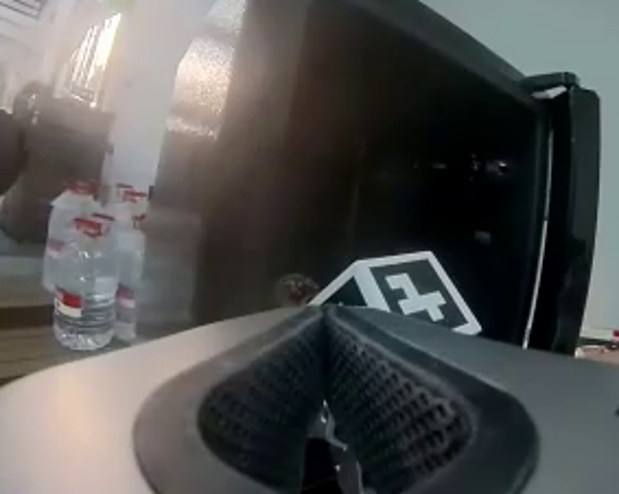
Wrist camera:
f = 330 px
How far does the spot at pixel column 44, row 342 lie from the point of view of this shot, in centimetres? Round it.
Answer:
123 centimetres
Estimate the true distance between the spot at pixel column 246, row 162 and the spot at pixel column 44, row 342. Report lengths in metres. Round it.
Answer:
1.58 metres
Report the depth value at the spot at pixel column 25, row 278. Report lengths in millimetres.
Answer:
1466 millimetres
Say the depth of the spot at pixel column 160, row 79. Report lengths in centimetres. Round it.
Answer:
212 centimetres
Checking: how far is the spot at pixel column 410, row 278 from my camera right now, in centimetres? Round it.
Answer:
20 centimetres
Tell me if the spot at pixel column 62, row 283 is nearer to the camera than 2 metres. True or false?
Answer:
true
